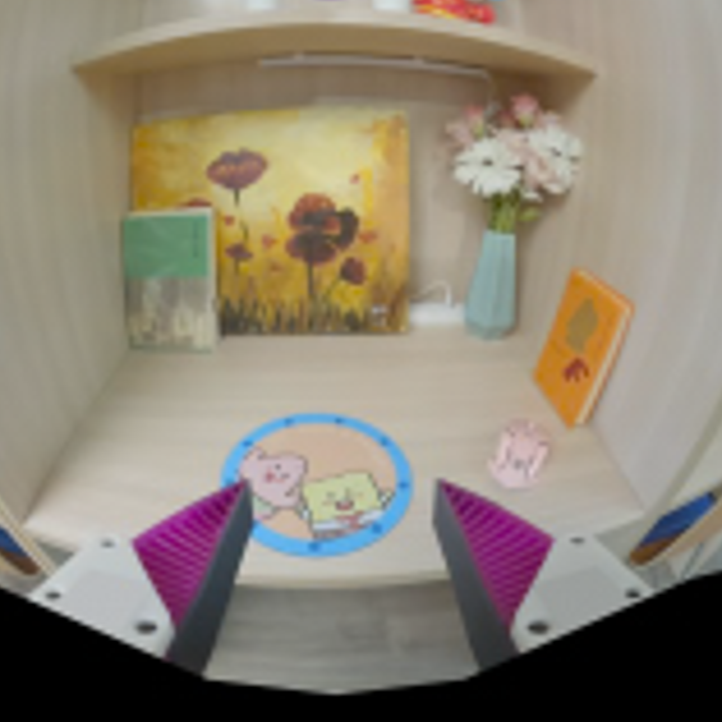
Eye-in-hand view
- Is point 581,94 more than 20 cm from where the picture was taken?
= yes
- Is there a shelf in this image?
= yes
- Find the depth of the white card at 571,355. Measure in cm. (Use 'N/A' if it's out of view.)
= N/A
